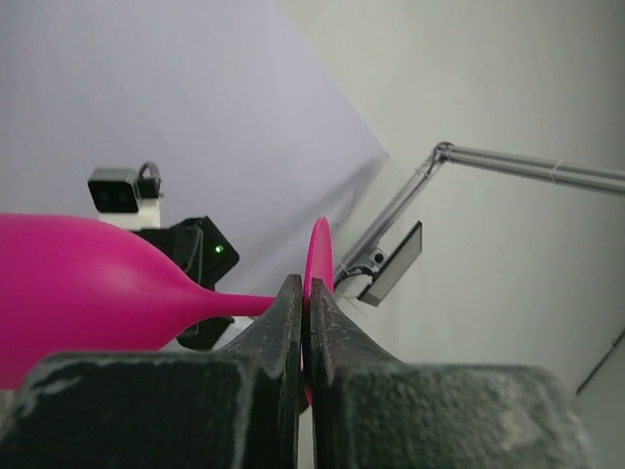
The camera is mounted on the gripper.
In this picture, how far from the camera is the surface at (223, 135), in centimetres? around 77.8 centimeters
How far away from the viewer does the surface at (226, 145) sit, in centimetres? around 78.7 centimeters
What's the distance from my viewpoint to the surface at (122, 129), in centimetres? around 68.6 centimeters
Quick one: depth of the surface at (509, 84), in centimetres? around 117.4 centimeters
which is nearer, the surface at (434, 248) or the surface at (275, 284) the surface at (275, 284)
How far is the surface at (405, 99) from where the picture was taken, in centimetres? around 100.4 centimeters
